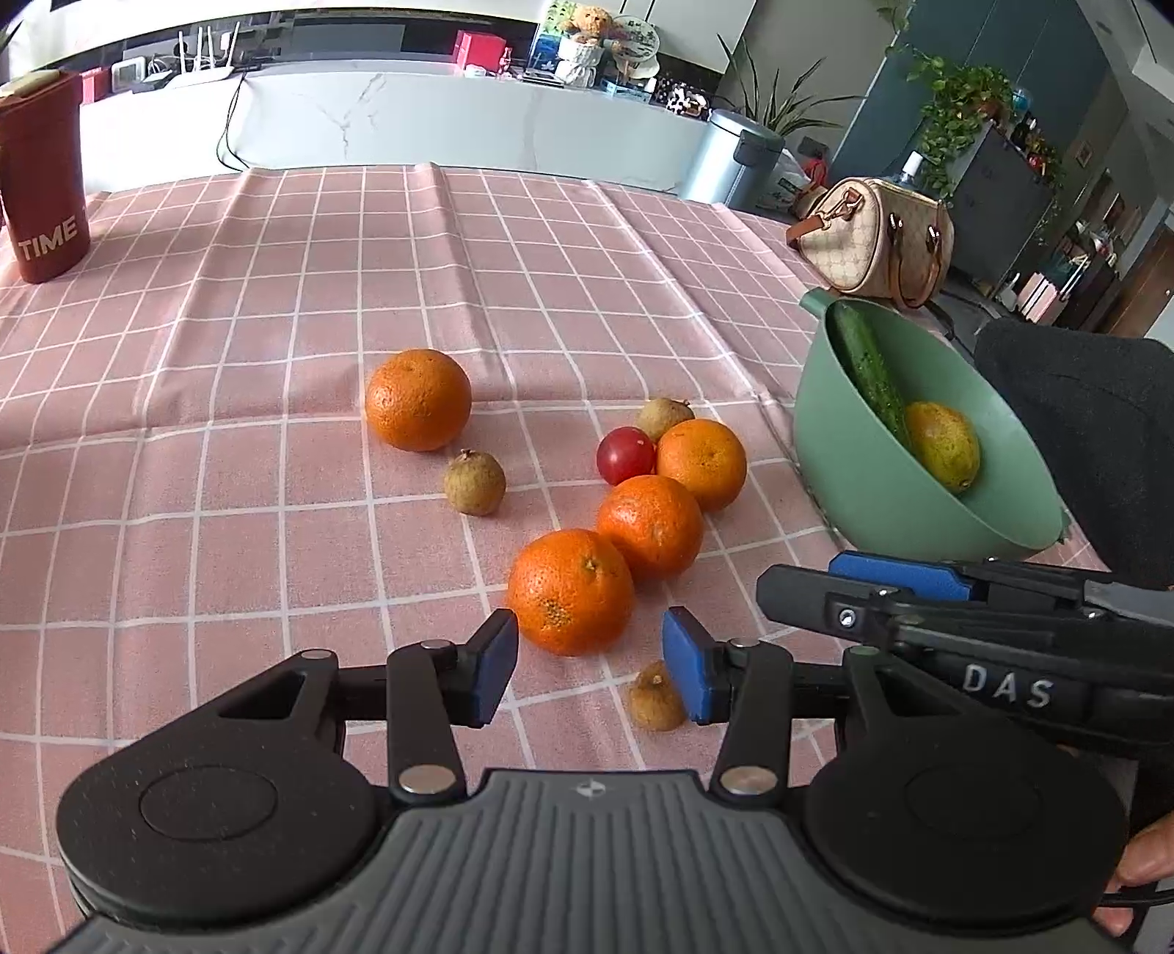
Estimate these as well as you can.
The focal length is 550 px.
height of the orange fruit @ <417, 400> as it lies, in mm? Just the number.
36
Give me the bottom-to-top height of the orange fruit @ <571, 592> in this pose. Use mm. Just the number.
37
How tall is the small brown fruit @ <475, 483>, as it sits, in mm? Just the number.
23
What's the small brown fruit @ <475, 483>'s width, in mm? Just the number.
24
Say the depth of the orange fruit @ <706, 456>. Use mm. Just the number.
238
